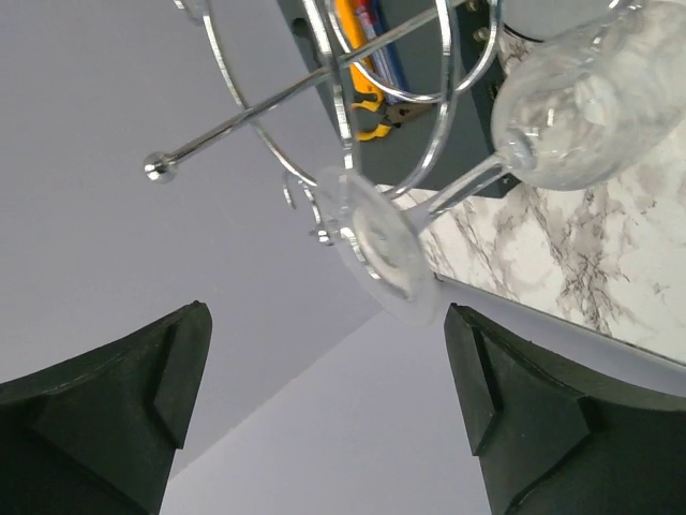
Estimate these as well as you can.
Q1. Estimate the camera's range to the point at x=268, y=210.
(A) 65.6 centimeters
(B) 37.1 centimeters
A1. (A)

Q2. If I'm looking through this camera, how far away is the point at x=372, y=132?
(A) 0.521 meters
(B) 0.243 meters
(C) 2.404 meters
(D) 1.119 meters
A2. (A)

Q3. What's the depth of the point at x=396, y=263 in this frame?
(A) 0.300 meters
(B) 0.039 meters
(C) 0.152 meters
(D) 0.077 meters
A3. (C)

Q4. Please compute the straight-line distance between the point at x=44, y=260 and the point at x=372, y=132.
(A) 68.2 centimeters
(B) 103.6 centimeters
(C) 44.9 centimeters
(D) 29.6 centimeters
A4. (C)

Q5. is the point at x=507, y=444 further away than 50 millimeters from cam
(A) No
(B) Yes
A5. (B)

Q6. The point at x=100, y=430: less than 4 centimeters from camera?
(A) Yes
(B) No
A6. (B)

